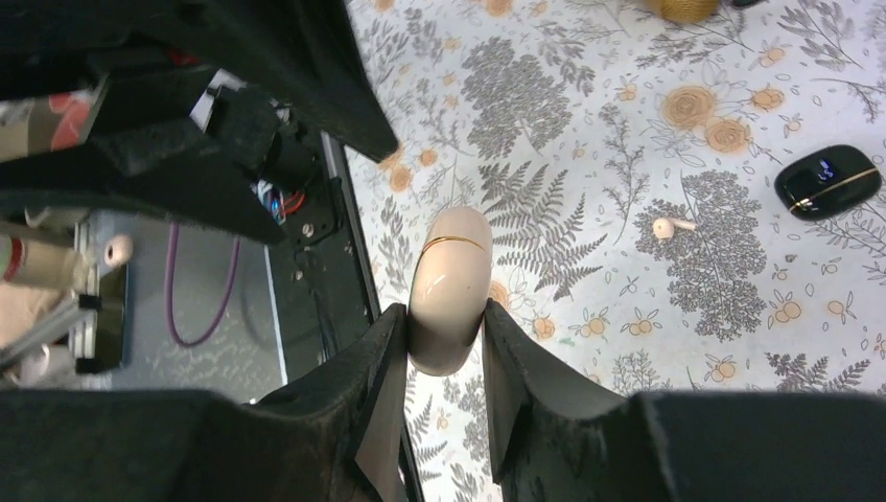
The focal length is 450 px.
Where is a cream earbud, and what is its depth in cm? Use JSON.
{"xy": [669, 225], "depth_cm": 34.9}
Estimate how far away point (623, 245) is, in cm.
37.4
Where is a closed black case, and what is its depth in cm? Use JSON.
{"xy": [828, 180], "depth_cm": 30.0}
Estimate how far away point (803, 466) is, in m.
0.030
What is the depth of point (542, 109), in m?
0.438
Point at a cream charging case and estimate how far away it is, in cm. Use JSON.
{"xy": [449, 278], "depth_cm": 12.7}
